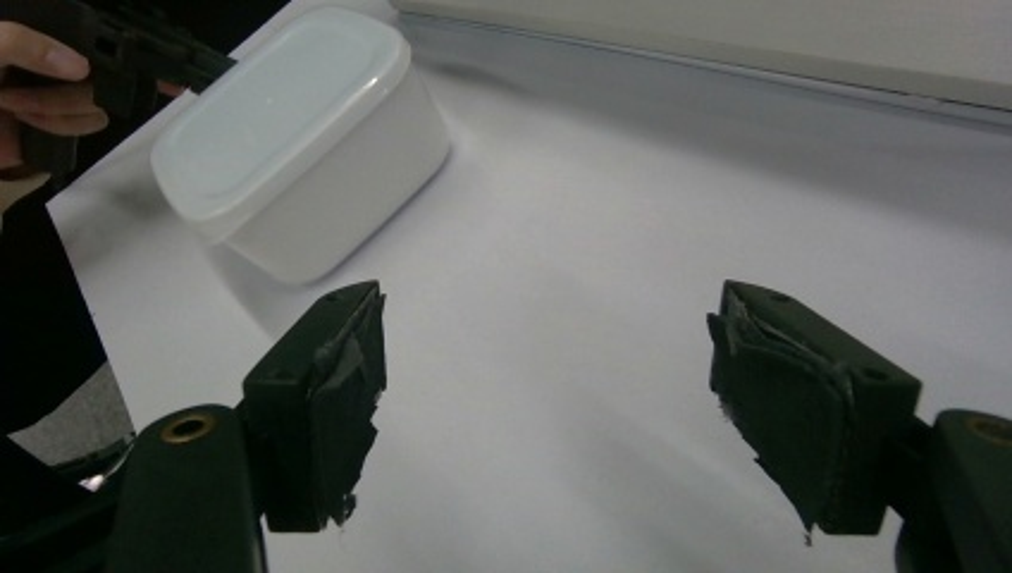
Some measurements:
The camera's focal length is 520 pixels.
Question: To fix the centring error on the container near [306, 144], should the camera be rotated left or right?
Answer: Left

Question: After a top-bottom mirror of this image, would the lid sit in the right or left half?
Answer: Left

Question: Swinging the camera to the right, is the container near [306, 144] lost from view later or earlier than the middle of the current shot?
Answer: Earlier

